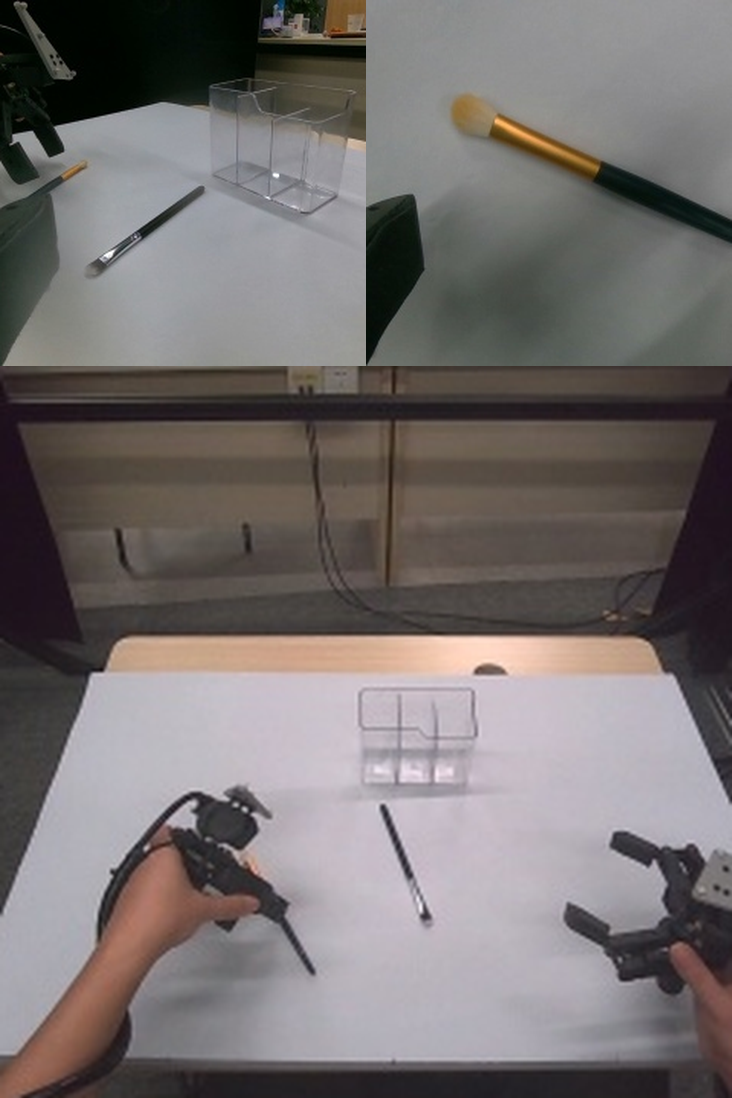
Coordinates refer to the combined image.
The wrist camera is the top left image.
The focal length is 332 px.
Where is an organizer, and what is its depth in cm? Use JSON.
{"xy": [279, 140], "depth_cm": 28.6}
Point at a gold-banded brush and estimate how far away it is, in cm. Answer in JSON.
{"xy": [67, 173], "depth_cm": 38.9}
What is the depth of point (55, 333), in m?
0.193
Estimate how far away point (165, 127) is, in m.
0.562
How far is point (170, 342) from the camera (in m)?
0.183
